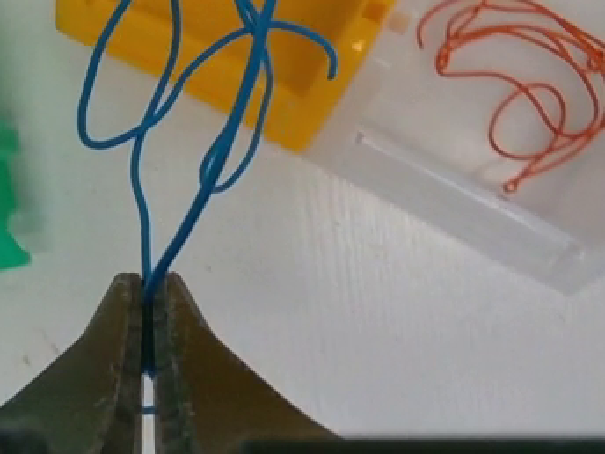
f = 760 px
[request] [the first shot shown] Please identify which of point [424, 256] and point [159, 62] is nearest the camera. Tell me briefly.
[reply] Pretty sure it's point [159, 62].
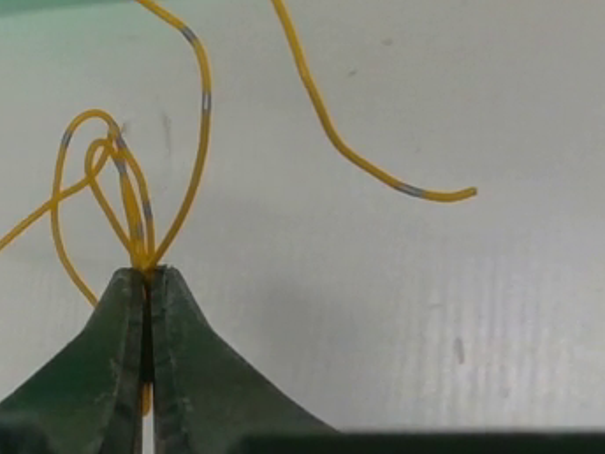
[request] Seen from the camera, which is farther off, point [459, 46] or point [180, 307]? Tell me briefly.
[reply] Point [459, 46] is farther.
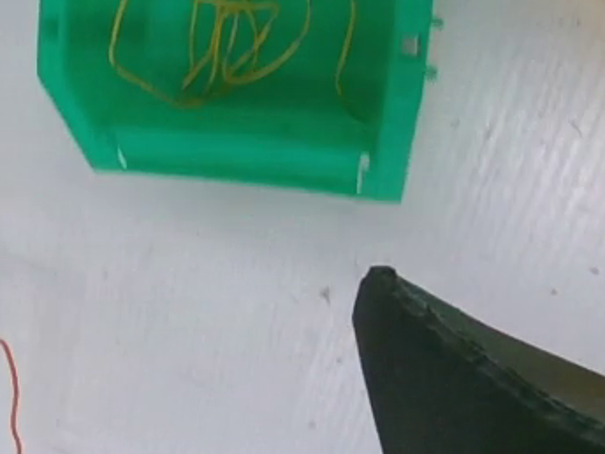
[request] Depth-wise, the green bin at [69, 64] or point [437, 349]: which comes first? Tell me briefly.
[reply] It's point [437, 349].
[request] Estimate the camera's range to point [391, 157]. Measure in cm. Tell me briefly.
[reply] Depth: 25.4cm.
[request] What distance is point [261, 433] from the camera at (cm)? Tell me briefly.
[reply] Approximately 34.7cm.
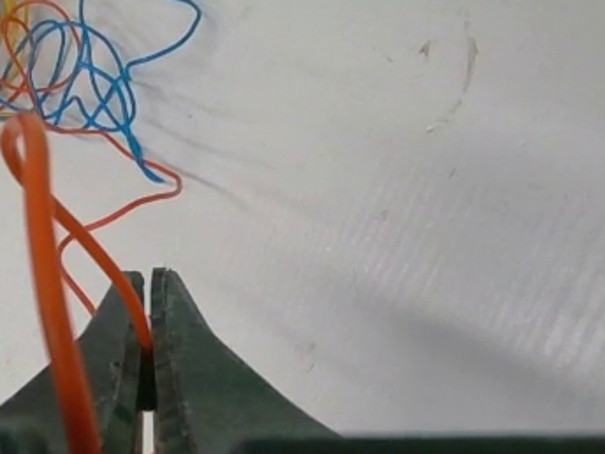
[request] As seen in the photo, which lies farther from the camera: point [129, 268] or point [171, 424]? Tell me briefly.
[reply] Point [129, 268] sits farther back.
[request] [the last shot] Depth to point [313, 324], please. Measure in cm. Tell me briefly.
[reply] Close to 28.1cm.
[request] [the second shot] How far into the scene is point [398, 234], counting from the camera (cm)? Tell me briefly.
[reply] The camera is 27.4cm from point [398, 234].
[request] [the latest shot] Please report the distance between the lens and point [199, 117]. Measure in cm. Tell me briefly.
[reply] It's about 31.4cm away.
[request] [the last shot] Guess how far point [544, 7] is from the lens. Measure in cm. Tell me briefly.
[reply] Estimated at 26.5cm.
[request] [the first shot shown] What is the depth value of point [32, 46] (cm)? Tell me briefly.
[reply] Around 33.9cm.
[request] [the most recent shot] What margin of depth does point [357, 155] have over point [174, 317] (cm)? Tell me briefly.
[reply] Estimated 17.2cm.
